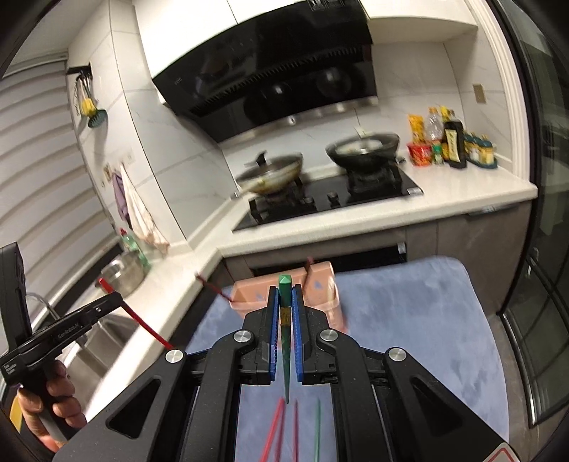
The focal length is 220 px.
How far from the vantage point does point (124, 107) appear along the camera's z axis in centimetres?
57.0

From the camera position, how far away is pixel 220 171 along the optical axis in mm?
1176

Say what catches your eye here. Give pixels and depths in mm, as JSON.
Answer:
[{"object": "green chopstick", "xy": [317, 426], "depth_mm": 256}]

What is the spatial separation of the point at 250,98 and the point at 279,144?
327 millimetres

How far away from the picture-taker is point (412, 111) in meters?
0.88

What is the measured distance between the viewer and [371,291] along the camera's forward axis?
1.548ft

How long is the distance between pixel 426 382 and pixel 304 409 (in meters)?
0.35

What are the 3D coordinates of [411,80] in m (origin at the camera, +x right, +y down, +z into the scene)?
(0.654, -0.827, 0.779)

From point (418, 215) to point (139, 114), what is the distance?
42.78 inches

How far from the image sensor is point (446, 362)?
0.846ft

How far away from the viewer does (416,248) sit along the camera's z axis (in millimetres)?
671

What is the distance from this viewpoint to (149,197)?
2.533 ft

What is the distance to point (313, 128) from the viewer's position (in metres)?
1.05

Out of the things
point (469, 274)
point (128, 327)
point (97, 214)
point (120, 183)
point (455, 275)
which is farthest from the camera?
point (97, 214)

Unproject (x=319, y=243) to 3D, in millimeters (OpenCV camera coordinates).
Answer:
(111, 16, 735)

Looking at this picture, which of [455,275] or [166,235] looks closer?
[455,275]

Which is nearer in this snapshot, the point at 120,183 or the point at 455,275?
the point at 455,275

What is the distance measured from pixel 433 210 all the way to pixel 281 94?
808mm
